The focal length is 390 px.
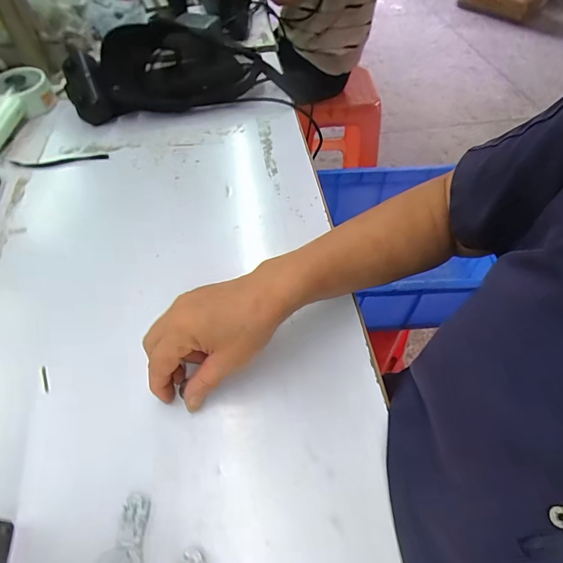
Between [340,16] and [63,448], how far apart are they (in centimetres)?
117.1

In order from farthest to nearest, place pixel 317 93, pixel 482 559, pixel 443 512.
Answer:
pixel 317 93 → pixel 443 512 → pixel 482 559

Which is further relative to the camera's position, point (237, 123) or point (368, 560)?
point (237, 123)

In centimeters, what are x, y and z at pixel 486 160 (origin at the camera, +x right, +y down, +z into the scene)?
(15.6, -9.2, 29.7)

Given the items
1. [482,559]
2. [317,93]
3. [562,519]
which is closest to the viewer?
[562,519]

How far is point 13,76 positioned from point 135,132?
0.22 metres

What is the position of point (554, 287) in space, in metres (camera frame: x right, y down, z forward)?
(0.136, 0.003, 0.194)

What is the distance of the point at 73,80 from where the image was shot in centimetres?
54.5

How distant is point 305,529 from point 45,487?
0.640ft

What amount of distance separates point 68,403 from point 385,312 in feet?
1.62

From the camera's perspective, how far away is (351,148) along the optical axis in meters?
1.37

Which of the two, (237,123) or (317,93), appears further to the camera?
(317,93)

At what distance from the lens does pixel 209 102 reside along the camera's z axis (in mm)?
600

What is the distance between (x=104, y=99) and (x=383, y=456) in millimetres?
577

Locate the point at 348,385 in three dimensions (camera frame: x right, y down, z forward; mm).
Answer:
(57, 90, 335)

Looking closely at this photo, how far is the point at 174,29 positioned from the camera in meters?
0.62

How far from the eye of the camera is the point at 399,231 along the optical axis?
0.34 metres

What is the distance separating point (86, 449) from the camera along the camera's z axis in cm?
30.7

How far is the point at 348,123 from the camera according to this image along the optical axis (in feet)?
4.04

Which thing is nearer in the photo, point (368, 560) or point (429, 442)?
point (429, 442)

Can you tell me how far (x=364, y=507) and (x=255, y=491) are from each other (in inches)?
3.11

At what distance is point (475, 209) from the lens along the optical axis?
0.30 meters

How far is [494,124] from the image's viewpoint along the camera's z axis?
2.12m
